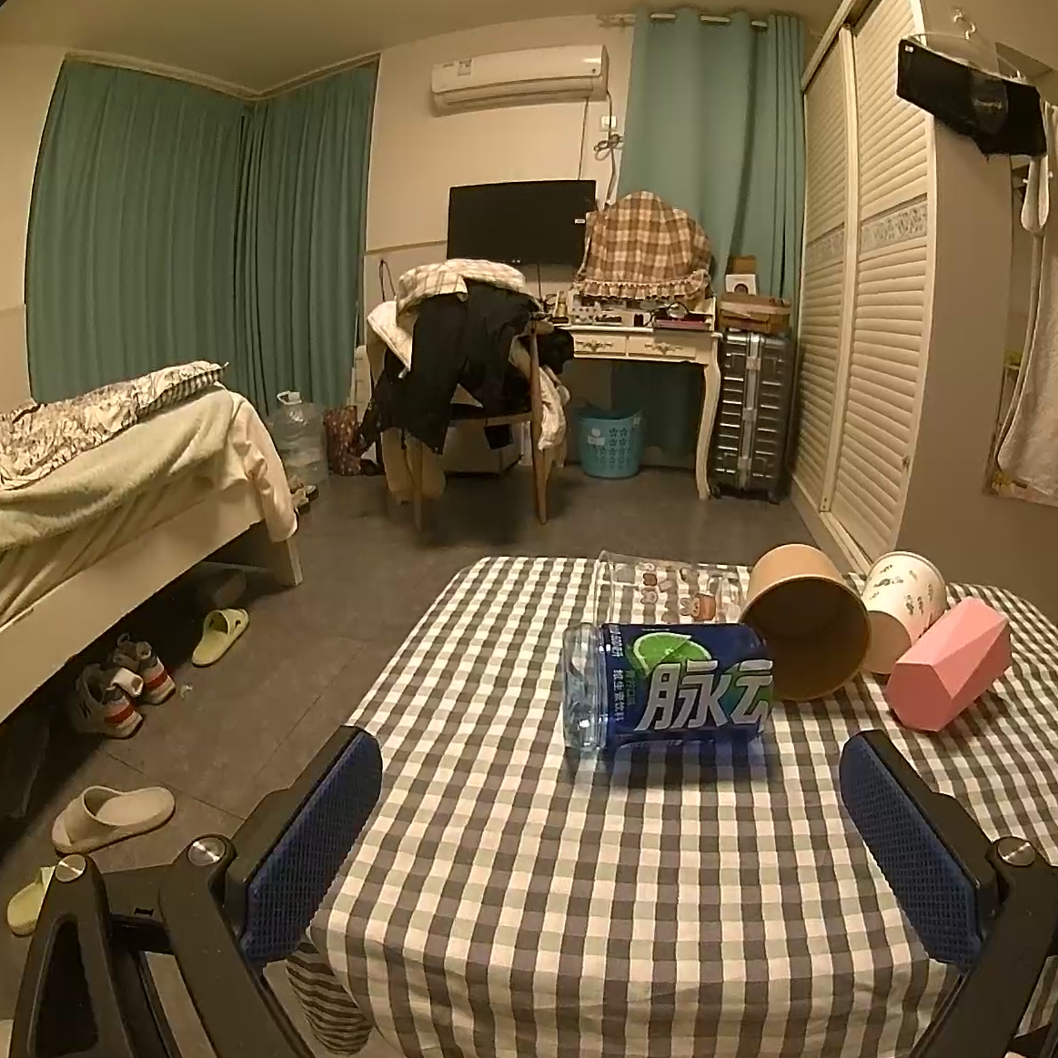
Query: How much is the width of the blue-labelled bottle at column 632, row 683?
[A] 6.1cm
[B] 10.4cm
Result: A
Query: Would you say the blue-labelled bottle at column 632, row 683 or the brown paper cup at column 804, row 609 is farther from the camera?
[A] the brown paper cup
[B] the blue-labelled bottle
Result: A
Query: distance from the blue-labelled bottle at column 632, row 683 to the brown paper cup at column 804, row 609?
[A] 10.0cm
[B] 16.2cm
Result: B
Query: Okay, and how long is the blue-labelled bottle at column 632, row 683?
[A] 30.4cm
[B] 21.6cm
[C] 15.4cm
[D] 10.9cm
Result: D
